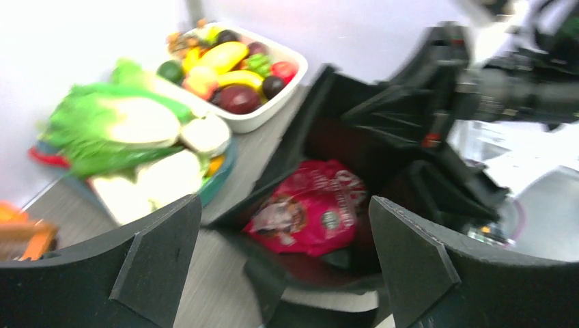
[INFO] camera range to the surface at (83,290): 65 millimetres.
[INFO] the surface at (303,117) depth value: 291 millimetres.
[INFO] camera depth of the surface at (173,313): 115 millimetres.
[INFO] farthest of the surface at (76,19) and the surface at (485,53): The surface at (76,19).
